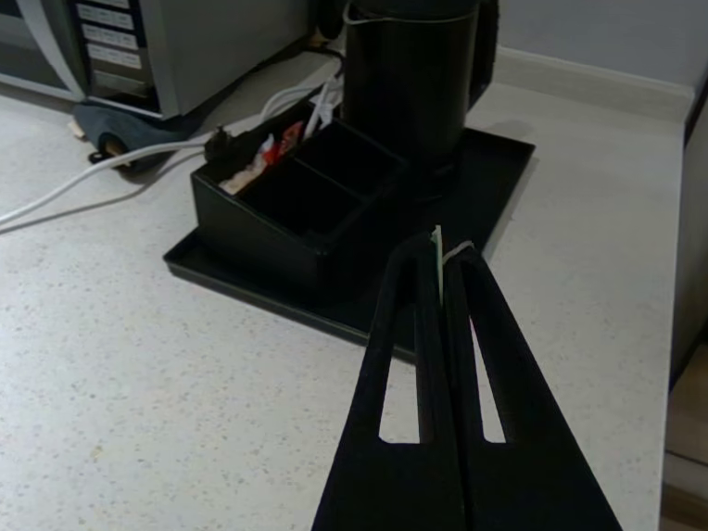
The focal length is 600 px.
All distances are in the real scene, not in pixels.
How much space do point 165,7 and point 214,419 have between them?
16.22 inches

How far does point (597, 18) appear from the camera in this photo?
765 millimetres

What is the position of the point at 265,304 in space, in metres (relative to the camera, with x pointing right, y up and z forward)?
(-0.070, -0.033, 0.497)

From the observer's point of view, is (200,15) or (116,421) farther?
(200,15)

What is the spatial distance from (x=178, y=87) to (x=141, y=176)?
10.3cm

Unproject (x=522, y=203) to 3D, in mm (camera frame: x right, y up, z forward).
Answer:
(177, 64, 623)

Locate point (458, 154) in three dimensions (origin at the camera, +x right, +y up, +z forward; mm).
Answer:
(109, 114, 622)

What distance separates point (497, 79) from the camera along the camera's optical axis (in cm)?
85.0

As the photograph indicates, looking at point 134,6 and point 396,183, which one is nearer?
point 396,183

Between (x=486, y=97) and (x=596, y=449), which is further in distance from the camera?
(x=486, y=97)

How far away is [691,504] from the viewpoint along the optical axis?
119.2 centimetres

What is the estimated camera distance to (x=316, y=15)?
2.952ft

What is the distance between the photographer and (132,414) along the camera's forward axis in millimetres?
415

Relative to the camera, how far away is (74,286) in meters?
0.509

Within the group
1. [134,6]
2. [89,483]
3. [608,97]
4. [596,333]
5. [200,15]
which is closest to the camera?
[89,483]

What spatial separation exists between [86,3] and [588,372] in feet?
1.885

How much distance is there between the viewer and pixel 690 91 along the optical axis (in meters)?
0.761

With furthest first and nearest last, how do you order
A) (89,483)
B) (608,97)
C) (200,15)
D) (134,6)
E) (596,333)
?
(608,97), (200,15), (134,6), (596,333), (89,483)

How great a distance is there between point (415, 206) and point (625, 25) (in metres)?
0.405

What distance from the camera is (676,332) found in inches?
38.23

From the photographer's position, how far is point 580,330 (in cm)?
48.6

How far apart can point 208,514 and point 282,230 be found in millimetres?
203

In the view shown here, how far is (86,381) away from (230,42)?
1.486ft
